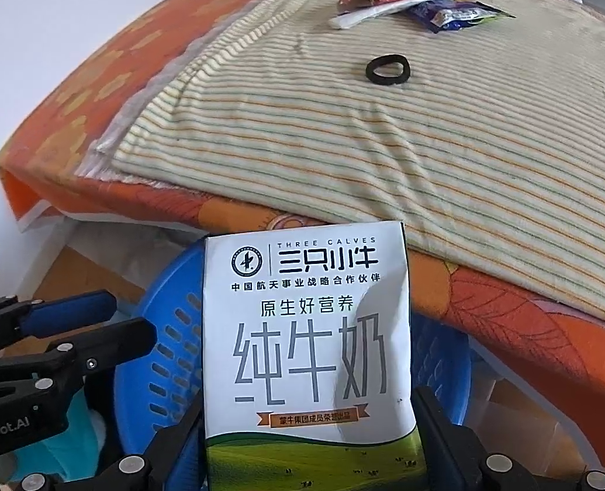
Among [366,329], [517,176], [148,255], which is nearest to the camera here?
[366,329]

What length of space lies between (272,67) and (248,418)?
0.29 m

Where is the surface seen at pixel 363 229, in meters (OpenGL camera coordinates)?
(0.018, 0.005, -0.107)

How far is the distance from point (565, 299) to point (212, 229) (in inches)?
8.14

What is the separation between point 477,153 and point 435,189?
4.2 cm

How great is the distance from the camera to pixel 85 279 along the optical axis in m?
0.68

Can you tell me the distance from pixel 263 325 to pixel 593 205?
7.85 inches

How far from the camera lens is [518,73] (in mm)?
234

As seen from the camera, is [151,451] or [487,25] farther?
[487,25]

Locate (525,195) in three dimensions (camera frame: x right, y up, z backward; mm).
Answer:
(125, 33, -175)

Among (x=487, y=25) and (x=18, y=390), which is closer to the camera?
(x=18, y=390)

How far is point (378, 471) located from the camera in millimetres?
79

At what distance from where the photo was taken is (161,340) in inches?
10.98

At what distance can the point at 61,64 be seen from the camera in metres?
0.63

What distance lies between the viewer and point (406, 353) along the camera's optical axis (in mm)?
92

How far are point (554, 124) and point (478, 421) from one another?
13.60 inches

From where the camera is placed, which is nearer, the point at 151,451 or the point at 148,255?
the point at 151,451

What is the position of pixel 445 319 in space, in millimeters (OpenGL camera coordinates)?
(68, -34, -159)

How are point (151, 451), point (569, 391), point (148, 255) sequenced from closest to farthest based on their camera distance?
point (151, 451) < point (569, 391) < point (148, 255)

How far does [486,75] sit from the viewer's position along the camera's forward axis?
23.6 cm

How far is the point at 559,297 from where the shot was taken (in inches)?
5.63

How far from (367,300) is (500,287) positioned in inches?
3.83

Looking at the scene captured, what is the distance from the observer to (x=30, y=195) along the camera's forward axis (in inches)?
25.09
